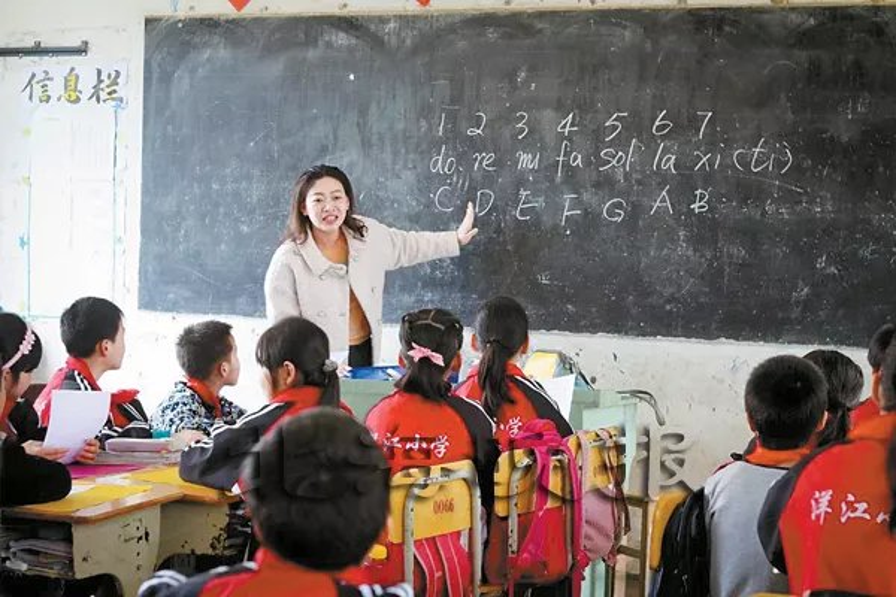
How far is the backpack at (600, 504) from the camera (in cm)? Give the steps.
Edge pixels: (602, 428), (608, 564)
Physical size ≈ 36.4 cm
Apparent size = √((608 - 602)² + (564 - 428)²) = 136 px
Focal length ≈ 1190 px
Depth = focal length × physical size / apparent size = 1190 × 36.4 / 136 = 318.5 cm
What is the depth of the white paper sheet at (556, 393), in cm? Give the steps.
Edge pixels: (568, 374), (568, 419)
Physical size ≈ 13.4 cm
Apparent size = 419 - 374 = 45 px
Depth = focal length × physical size / apparent size = 1190 × 13.4 / 45 = 354.4 cm
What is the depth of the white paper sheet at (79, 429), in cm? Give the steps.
Edge pixels: (68, 389), (68, 464)
Physical size ≈ 17.9 cm
Apparent size = 464 - 389 = 75 px
Depth = focal length × physical size / apparent size = 1190 × 17.9 / 75 = 284.0 cm
